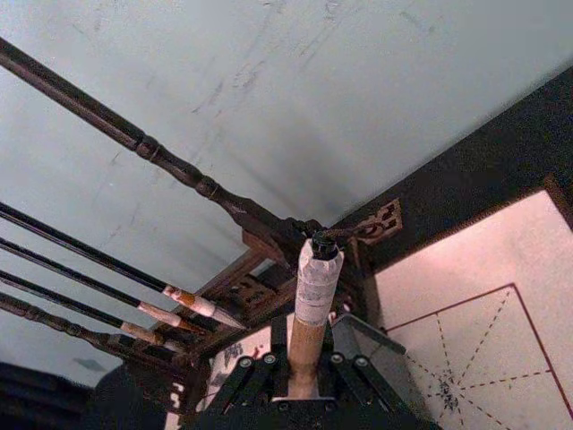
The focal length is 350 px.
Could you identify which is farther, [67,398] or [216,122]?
[67,398]

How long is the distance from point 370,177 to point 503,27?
0.157 m

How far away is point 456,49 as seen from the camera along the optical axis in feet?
0.847

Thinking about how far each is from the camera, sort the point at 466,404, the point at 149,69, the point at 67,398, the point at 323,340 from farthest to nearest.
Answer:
the point at 67,398
the point at 149,69
the point at 466,404
the point at 323,340

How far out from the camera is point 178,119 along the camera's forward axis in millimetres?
318

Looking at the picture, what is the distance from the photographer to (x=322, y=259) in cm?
11.7

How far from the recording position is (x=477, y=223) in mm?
244

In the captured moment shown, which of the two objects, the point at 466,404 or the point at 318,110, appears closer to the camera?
the point at 466,404

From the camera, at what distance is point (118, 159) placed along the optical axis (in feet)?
1.173

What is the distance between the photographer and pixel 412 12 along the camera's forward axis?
24.3 cm

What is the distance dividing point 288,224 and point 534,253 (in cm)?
15.2

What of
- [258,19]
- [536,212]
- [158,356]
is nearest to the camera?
[536,212]

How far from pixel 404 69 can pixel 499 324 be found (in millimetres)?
192

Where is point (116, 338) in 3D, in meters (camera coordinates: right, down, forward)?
(-0.174, 0.128, 0.364)

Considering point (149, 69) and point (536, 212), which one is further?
point (149, 69)

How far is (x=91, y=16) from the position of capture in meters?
0.259

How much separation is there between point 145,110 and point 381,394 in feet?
0.959

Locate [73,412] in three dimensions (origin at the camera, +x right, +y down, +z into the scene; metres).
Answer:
(-0.516, 0.484, 0.856)

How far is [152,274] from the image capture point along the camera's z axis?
1.663ft

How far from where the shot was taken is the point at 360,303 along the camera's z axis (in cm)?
26.2

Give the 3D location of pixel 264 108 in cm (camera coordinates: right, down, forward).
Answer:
(-1.7, -9.2, 30.4)

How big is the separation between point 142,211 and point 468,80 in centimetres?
35.4
